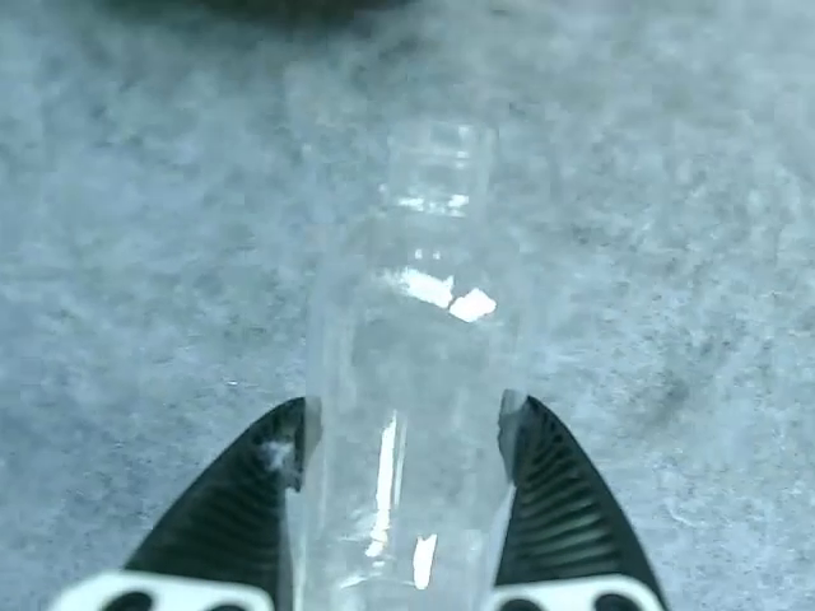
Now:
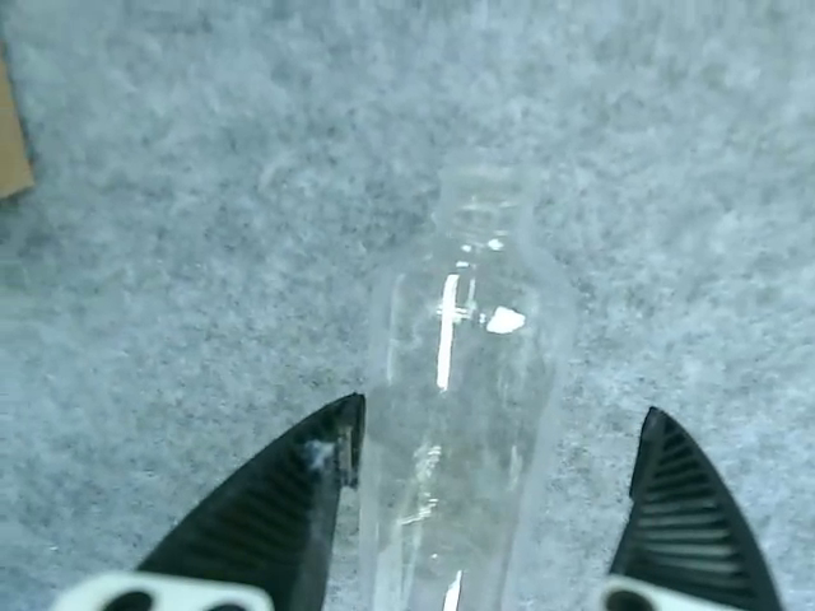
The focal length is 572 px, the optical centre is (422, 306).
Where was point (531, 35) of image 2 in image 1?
out of view
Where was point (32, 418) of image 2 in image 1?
[291, 228]
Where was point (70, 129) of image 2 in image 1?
out of view
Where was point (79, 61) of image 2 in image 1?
out of view
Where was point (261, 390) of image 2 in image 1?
[525, 238]
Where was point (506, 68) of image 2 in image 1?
out of view
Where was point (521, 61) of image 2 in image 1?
out of view
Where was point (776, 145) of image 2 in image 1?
out of view
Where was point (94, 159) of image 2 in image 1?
out of view
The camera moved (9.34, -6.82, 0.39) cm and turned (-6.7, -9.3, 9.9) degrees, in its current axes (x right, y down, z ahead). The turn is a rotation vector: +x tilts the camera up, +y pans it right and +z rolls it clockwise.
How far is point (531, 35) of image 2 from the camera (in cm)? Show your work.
In image 1: out of view, so can't triangulate
Depth ≈ 11.3 cm
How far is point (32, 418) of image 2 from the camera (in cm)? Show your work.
In image 1: (291, 228)
Lens distortion: small
With the camera's turn undone = (291, 228) rotated by (6.7, 9.3, -9.9) degrees = (367, 177)
Disparity in x = 367 − 32 = 335 px
Pixels from centre = 367 − 422 = -55 px
Depth = (focal length × move right − pixels from centre × move ahead) / disparity = (572 × 9.34 − (-55) × 0.39) / 335 = (5342.48 − (-21.45)) / 335 = 5363.93 / 335 = 16.0 cm
